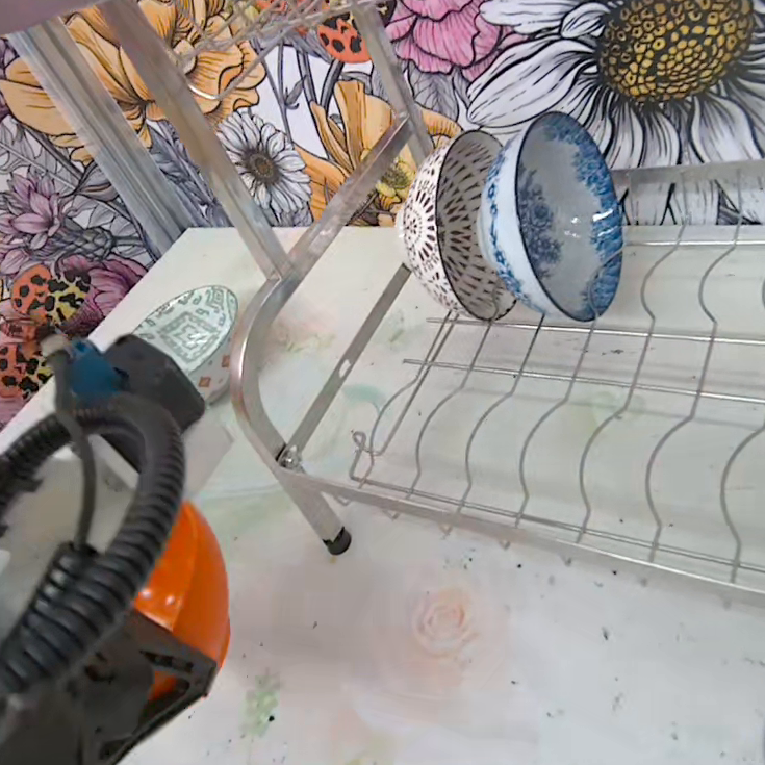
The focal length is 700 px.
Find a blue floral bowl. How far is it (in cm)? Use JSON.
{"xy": [553, 221], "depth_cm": 46.9}
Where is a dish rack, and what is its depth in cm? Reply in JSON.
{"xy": [754, 437], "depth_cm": 38.6}
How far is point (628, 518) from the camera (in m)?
0.382
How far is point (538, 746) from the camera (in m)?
0.323
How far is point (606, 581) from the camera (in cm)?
36.3
